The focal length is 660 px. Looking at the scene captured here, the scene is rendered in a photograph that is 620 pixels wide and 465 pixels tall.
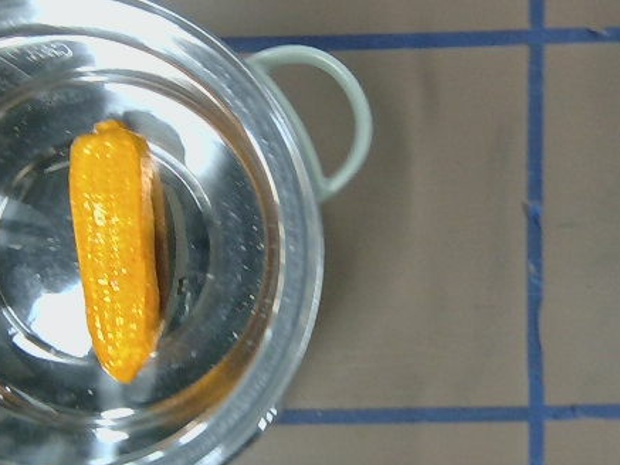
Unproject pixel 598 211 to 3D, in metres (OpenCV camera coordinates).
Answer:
(0.178, -0.013, 0.420)

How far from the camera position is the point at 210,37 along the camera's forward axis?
0.282 meters

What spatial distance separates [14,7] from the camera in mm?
286

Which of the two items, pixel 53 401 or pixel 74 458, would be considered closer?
pixel 74 458

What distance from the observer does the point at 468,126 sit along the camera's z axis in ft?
1.363

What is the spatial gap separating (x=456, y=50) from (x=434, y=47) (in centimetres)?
1.3

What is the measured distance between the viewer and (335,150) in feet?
1.351

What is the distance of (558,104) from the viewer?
0.418 m

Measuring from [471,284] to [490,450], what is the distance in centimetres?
10.5

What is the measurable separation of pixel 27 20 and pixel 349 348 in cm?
25.9

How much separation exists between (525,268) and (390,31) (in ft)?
0.555

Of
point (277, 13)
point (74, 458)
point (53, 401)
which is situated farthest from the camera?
point (277, 13)

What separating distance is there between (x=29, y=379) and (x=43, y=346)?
0.066 ft

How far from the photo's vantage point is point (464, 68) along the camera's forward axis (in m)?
0.415

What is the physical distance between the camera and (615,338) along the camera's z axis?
42.1 centimetres

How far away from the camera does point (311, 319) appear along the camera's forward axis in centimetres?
28.1

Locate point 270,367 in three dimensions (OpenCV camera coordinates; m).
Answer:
(-0.017, 0.058, 0.281)

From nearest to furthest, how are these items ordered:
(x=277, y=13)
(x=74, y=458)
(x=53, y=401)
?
(x=74, y=458) < (x=53, y=401) < (x=277, y=13)

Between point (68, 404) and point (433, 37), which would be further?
point (433, 37)

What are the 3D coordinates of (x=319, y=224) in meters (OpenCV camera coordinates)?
(0.004, -0.003, 0.282)

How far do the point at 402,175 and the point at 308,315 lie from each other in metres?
0.162

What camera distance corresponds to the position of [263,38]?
409 mm

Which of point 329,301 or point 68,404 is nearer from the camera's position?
point 68,404
